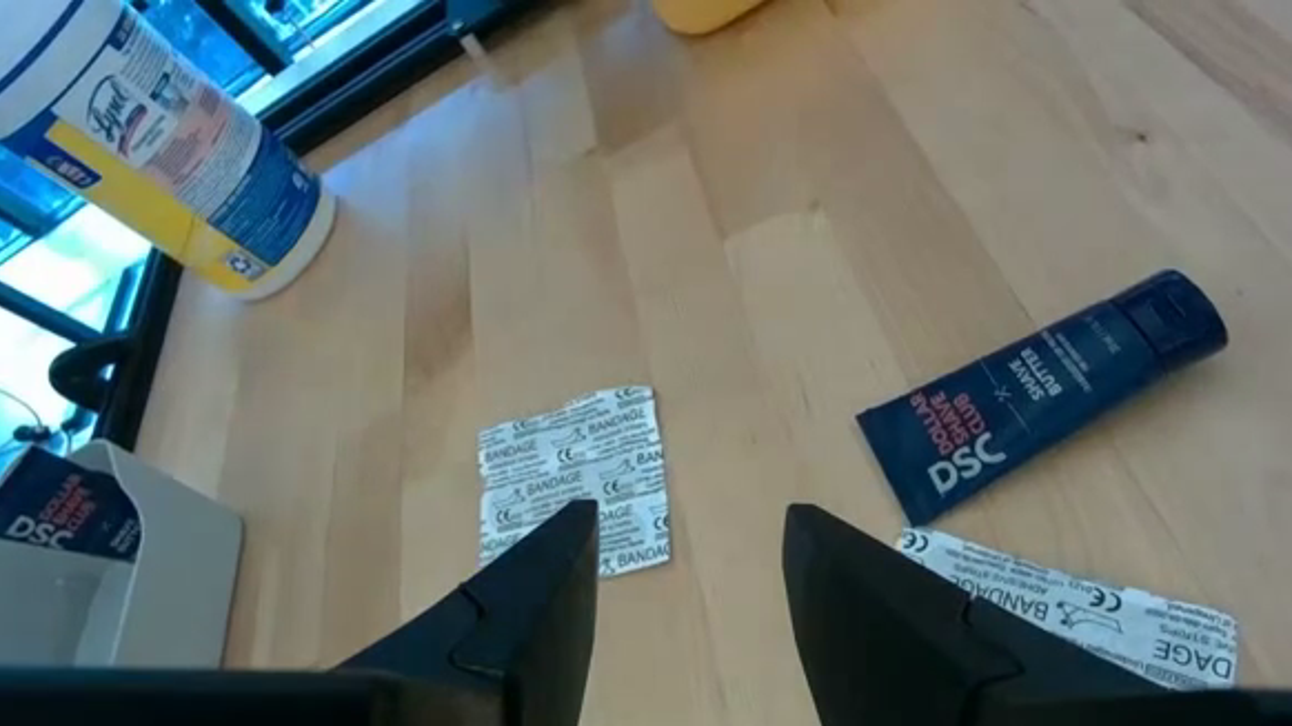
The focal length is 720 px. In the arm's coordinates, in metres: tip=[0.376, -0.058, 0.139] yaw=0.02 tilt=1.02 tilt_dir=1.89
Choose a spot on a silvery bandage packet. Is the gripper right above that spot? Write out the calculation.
Silvery bandage packet: at (560, 456)
Where the gripper would land: (869, 711)
Gap right in the image: about -0.112 m
Gap up in the image: about 0.116 m
Image right, in the arm's axes = (cos(yaw), sin(yaw)) = (cos(0.02), sin(0.02)) = (1.000, 0.020)
Image up, in the arm's axes = (-sin(yaw), cos(yaw)) = (-0.020, 1.000)
Move = gap right * image right + gap up * image up = -0.112 * (1.000, 0.020) + 0.116 * (-0.020, 1.000) = (-0.114, 0.114) m
New position = tip + move = (0.376, -0.058) + (-0.114, 0.114) = (0.262, 0.056) m
Length of the move = sqrt((-0.114)^2 + 0.114^2) = 0.161 m
Lined up (within 0.02 m)? 0.161 >= 0.02, so no
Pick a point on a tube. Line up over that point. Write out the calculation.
Tube: at (955, 434)
Where the gripper would land: (869, 711)
Gap right in the image: about 0.046 m
Gap up in the image: about 0.078 m
Image right, in the arm's axes = (cos(yaw), sin(yaw)) = (cos(0.02), sin(0.02)) = (1.000, 0.020)
Image up, in the arm's axes = (-sin(yaw), cos(yaw)) = (-0.020, 1.000)
Move = gap right * image right + gap up * image up = 0.046 * (1.000, 0.020) + 0.078 * (-0.020, 1.000) = (0.044, 0.079) m
New position = tip + move = (0.376, -0.058) + (0.044, 0.079) = (0.420, 0.021) m
Length of the move = sqrt(0.044^2 + 0.079^2) = 0.090 m
Already lined up (within 0.02 m)? 0.090 >= 0.02, so no
